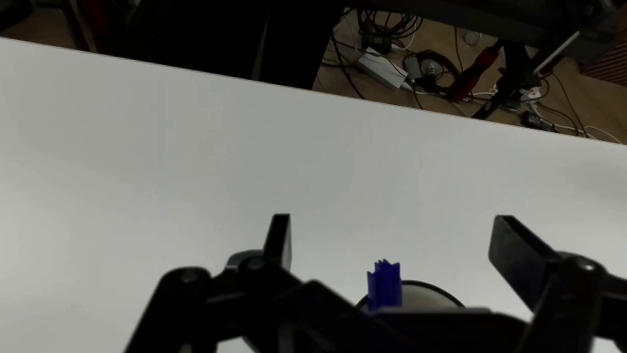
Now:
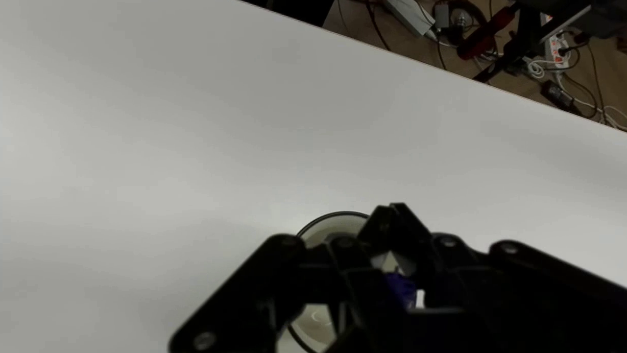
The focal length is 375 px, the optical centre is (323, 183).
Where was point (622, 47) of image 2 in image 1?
[585, 71]
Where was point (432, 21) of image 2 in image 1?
[405, 74]
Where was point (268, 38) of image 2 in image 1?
[266, 109]
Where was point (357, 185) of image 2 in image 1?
[385, 247]
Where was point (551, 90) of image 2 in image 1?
[530, 119]
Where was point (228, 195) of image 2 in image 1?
hidden
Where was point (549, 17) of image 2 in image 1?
[536, 49]
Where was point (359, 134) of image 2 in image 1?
[376, 191]
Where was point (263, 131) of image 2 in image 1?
[276, 204]
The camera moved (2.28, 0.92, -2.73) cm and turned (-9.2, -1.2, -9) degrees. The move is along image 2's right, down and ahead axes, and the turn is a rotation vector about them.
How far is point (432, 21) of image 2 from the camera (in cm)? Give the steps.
Match in image 1: (405, 74)
Lens distortion: small
Corrected for the turn = (405, 74) rotated by (9.2, 1.2, 9) degrees = (441, 21)
Parallax in x = 441 - 432 = 9 px, too small to triangulate
Depth by eye ≈ 139.3 cm
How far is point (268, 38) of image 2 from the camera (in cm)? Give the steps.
Match in image 1: (266, 109)
Lens distortion: small
Corrected for the turn = (266, 109) rotated by (9.2, 1.2, 9) degrees = (289, 36)
Parallax in x = 289 - 268 = 21 px
Pixels from centre = 289 - 323 = -34 px
Depth = (focal length × move right - pixels from centre × move ahead) / parallax = (375 × 2.28 - (-34) × (-2.73)) / 21 = (855 - 92.82) / 21 = 762.18 / 21 = 36.3 cm
